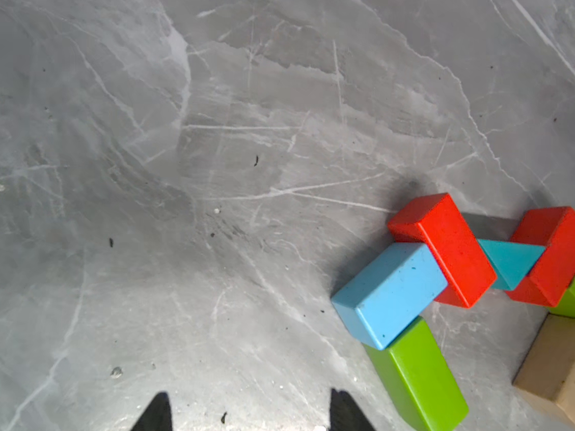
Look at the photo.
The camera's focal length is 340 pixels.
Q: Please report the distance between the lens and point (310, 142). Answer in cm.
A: 21.3 cm
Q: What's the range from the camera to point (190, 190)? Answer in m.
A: 0.186 m
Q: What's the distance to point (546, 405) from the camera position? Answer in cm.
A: 24.0 cm
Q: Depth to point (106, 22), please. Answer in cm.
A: 17.6 cm
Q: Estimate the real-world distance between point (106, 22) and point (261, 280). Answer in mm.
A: 156 mm
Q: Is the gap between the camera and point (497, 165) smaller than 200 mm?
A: nope
